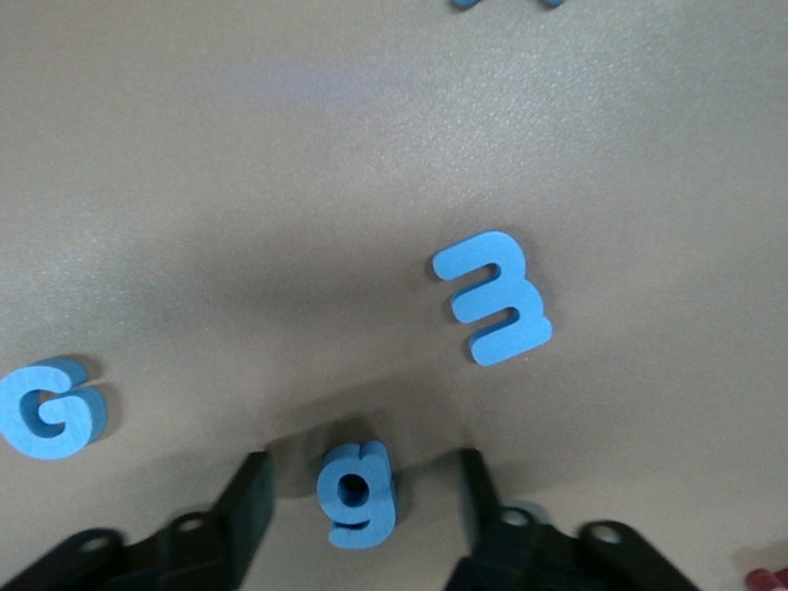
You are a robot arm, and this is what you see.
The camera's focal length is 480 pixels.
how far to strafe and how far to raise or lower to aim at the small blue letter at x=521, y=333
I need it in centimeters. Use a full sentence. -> The lateral and vertical move bringing the gripper in line with the small blue letter at x=521, y=333 is 4.6 cm right and 5.3 cm up.
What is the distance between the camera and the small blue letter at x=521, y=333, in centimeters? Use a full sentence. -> By my estimate, the small blue letter at x=521, y=333 is 13.4 cm from the camera.
